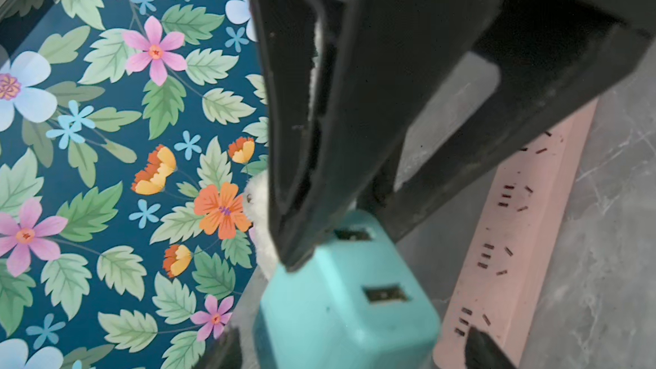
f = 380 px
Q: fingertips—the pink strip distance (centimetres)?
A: 19.2
